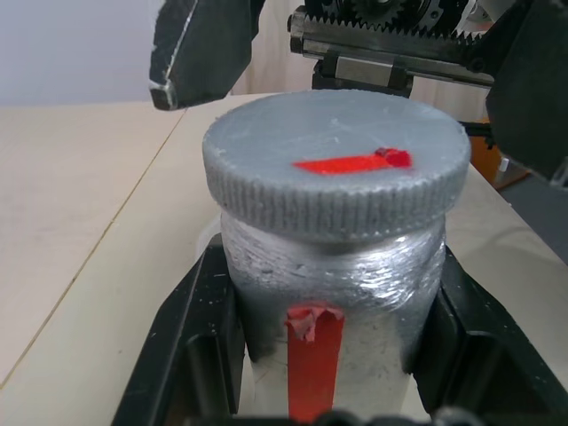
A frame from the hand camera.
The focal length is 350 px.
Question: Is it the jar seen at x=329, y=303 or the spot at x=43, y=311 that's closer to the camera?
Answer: The jar seen at x=329, y=303

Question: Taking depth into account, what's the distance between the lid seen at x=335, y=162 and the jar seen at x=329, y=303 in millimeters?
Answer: 23 millimetres

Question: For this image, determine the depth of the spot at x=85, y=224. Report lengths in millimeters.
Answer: 307 millimetres

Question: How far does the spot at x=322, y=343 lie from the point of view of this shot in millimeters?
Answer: 61 millimetres

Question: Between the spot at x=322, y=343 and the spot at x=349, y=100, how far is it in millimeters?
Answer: 50 millimetres

